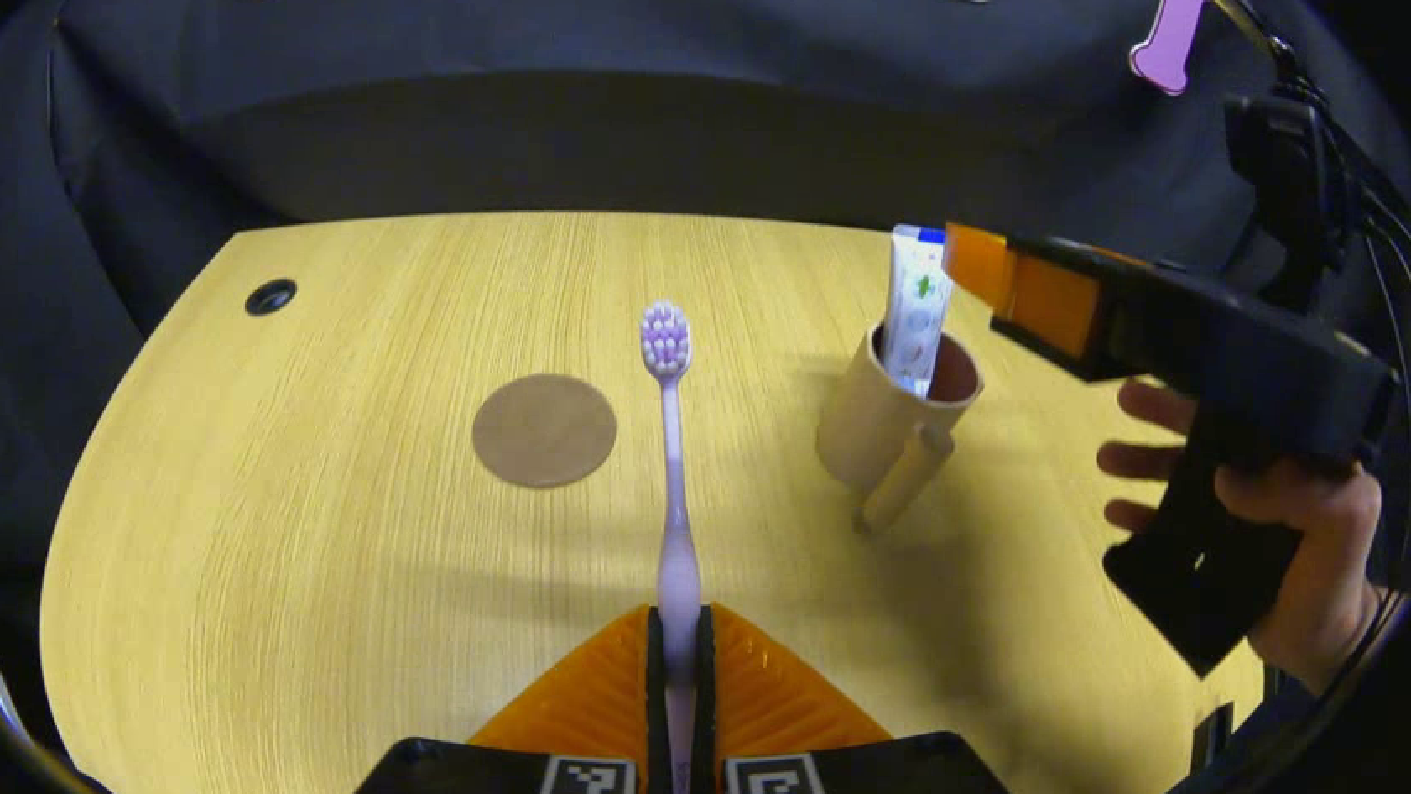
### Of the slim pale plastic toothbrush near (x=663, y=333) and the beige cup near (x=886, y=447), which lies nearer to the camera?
slim pale plastic toothbrush

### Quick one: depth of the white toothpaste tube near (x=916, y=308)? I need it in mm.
258

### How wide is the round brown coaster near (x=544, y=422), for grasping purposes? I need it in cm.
9.2

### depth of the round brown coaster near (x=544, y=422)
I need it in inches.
13.3

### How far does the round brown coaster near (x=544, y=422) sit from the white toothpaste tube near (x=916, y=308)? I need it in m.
0.237

